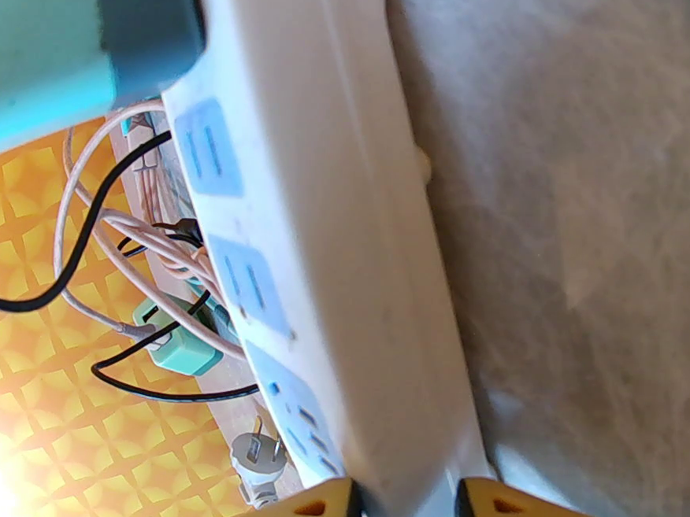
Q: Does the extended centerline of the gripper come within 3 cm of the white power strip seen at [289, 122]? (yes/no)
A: no
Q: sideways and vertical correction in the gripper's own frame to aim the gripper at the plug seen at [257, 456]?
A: 7.6 cm to the left, then 14.7 cm down
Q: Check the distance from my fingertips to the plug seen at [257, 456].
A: approximately 20.0 cm
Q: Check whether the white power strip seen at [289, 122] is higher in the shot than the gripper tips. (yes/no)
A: yes
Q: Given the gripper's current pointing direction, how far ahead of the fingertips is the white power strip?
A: approximately 0.6 cm
